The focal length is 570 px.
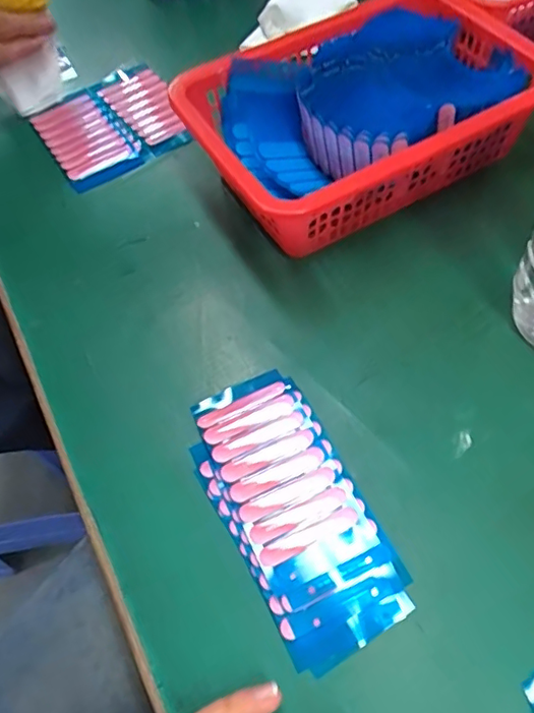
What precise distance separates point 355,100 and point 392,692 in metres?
0.345

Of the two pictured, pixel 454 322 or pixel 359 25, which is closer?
pixel 454 322

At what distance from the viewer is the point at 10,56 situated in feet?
1.524

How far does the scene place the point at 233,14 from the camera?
0.633m

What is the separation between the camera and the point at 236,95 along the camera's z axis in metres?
0.401

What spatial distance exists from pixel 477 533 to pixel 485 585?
2.5 cm

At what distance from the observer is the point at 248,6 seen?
24.90 inches

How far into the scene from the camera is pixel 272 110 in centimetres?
40.2

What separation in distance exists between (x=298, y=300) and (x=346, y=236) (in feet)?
0.190

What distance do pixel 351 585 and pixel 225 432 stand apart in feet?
0.331

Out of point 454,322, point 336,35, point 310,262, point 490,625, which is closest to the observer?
point 490,625

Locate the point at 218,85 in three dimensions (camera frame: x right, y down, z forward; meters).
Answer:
(-0.032, -0.182, 0.395)

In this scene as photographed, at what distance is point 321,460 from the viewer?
0.287m

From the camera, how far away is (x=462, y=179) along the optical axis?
0.394 metres

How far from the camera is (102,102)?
0.499 m

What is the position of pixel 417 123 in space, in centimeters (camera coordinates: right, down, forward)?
(9.4, -14.4, 35.4)

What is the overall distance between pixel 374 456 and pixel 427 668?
0.102 m

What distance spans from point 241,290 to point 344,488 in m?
0.149

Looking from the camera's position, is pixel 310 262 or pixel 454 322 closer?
pixel 454 322

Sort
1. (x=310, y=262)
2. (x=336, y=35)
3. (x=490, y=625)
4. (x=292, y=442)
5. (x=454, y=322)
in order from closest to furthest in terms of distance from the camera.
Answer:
(x=490, y=625), (x=292, y=442), (x=454, y=322), (x=310, y=262), (x=336, y=35)

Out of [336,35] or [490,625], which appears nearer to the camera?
[490,625]

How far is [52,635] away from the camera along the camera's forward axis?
42.3 cm

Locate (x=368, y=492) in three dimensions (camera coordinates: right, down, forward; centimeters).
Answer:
(5.2, 6.9, 28.1)
